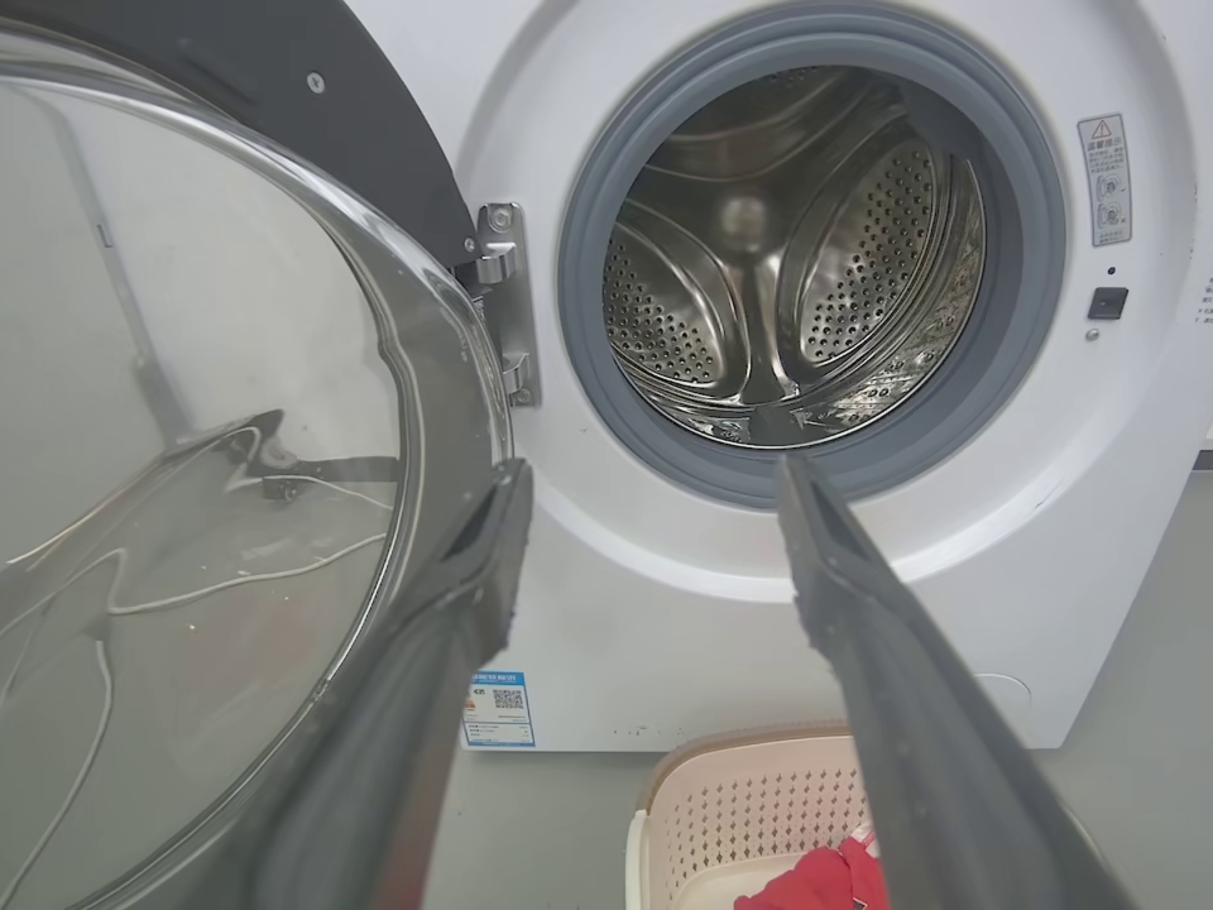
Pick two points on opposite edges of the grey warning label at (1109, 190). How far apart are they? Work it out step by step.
Real size ≈ 8.0 cm
Opposite edges: (1100, 117), (1116, 243)
Size in the image = √((1116 - 1100)² + (243 - 117)²) = 127 px
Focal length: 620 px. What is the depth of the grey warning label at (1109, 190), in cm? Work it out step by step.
Distance from the camera = focal length · real size / size in the image = 620 · 8.0 / 127 = 39.1 cm
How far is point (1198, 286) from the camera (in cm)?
39.5
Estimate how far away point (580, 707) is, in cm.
59.5
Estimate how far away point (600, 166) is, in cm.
38.9
